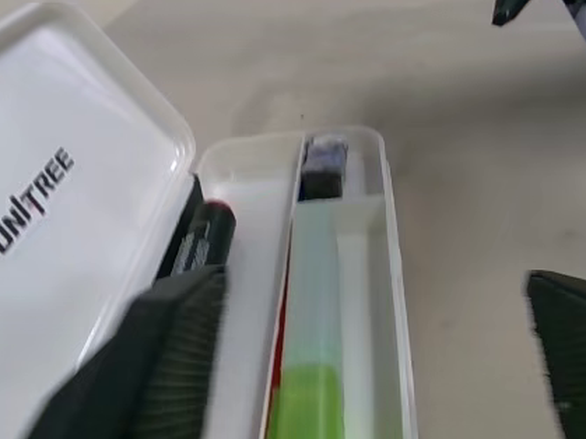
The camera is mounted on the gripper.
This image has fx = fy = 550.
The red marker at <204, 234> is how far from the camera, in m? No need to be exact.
approx. 0.22 m
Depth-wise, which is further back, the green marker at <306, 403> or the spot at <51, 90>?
the spot at <51, 90>
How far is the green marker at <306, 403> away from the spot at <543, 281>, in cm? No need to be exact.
approx. 7 cm
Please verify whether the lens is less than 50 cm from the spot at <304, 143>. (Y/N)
Y
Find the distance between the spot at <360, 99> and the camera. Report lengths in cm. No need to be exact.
approx. 33 cm
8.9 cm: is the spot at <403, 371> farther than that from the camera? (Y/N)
Y
